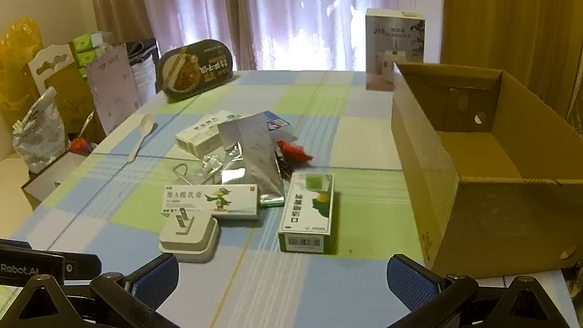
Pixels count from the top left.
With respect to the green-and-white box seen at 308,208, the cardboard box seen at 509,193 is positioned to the right in the frame.
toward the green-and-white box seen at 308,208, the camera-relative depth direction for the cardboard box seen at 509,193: farther
